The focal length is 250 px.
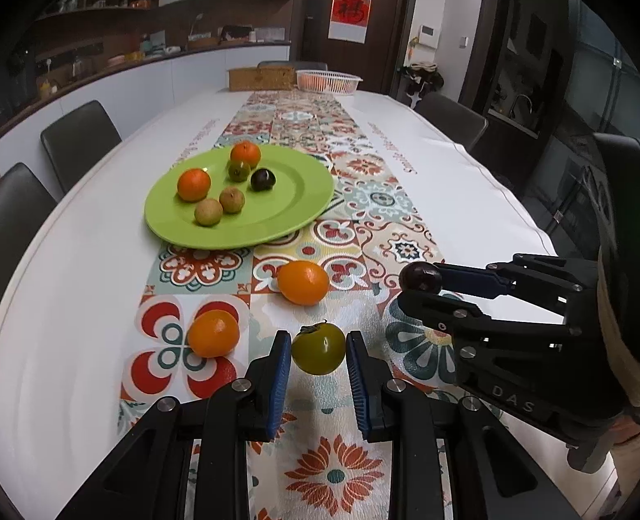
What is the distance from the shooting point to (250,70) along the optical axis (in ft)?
2.417

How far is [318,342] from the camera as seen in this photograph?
122mm

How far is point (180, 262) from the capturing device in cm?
20.6

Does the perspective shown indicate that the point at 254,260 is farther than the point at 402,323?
Yes

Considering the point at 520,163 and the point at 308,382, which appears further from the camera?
the point at 520,163

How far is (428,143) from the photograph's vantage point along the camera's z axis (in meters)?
0.518

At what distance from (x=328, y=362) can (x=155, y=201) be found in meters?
0.250

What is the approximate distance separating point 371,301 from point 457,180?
339 millimetres

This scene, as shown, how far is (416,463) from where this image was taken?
44 millimetres

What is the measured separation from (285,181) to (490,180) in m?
0.440

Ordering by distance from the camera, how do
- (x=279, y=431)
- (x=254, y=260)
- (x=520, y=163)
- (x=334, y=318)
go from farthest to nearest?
(x=520, y=163) → (x=254, y=260) → (x=334, y=318) → (x=279, y=431)

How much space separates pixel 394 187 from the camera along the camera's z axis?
334mm

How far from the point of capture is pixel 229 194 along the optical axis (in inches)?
9.17

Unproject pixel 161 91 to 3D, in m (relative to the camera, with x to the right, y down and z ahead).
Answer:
(-1.069, -1.170, 1.186)

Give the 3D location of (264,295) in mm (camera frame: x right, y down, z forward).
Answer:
(-43, 27, 193)

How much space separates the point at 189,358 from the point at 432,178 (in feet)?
1.357

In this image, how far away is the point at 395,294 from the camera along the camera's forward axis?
207mm

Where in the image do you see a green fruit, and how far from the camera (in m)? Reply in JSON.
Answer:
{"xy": [318, 348], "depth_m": 0.121}
